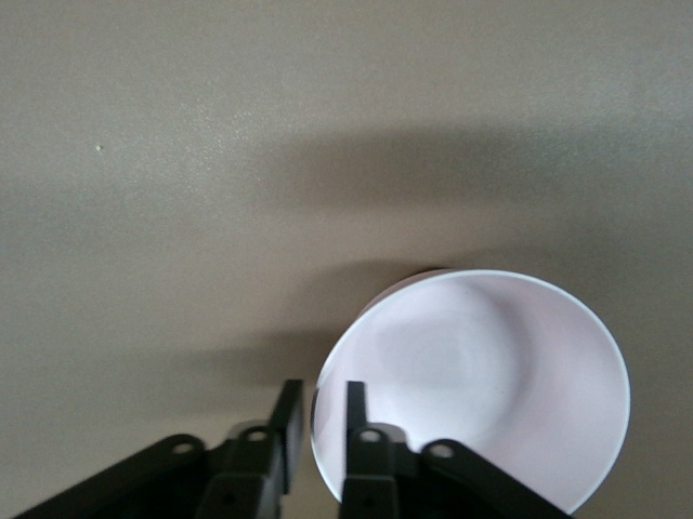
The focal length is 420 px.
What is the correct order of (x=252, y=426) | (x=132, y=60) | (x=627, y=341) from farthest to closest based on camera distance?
(x=627, y=341) → (x=132, y=60) → (x=252, y=426)

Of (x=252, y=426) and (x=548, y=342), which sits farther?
(x=548, y=342)

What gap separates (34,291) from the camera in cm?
18.2

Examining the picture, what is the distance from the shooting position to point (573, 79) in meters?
0.168

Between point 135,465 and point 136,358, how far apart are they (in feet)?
0.321

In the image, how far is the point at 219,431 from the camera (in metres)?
0.199

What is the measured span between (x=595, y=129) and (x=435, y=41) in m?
0.075

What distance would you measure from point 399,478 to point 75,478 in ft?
0.600

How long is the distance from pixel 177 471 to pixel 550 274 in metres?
0.163

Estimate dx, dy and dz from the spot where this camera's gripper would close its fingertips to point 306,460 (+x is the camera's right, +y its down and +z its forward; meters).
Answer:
(-0.011, 0.034, 0.040)

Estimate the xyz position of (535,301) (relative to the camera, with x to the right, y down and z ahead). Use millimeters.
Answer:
(77, 15, 173)

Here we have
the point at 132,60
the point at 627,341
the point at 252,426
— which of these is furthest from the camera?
the point at 627,341

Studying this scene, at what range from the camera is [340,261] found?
0.182 meters

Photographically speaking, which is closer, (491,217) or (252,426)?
(252,426)

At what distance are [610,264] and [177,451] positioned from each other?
0.185m

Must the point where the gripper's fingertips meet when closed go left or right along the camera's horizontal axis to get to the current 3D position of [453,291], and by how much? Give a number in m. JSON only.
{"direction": "right", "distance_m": 0.056}

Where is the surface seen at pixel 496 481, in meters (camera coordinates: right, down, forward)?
(0.035, 0.051, 0.098)

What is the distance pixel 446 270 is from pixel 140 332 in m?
0.137

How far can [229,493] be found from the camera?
0.286ft

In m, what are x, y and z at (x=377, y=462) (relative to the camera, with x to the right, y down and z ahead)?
(0.007, 0.050, 0.105)

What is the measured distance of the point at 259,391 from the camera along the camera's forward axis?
195 millimetres

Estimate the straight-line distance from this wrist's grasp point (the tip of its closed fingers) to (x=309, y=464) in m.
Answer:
0.055

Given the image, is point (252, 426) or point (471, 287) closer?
point (252, 426)

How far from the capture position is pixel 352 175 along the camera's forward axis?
0.573 ft

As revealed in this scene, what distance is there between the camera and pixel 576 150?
0.572 feet

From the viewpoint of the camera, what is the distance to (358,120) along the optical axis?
0.170m

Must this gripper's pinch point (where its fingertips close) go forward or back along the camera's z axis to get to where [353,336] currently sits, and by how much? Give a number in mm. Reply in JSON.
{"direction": "forward", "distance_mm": 21}
